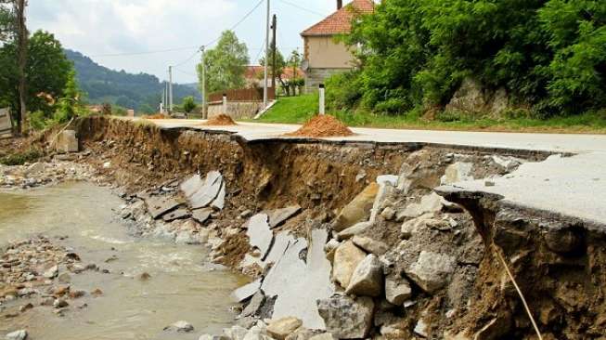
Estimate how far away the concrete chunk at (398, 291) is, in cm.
428.5
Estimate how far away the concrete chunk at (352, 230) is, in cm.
556.6
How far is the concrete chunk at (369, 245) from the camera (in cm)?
500.0
